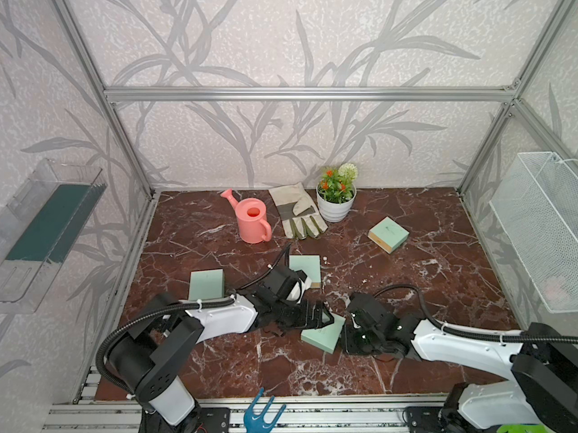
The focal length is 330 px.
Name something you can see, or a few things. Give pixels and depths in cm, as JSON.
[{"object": "pink watering can", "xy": [253, 227], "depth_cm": 102.3}, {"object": "potted plant white pot", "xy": [336, 190], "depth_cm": 102.3}, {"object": "grey work gloves", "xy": [301, 220], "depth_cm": 112.9}]
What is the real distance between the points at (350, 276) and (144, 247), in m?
0.67
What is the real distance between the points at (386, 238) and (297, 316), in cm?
43.1
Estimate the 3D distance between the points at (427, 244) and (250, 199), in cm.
59.6
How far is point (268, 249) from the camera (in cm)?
106.7
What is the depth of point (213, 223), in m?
1.14
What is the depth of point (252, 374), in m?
0.83
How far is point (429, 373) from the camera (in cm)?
83.1
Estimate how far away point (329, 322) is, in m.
0.82
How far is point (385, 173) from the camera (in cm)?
123.5
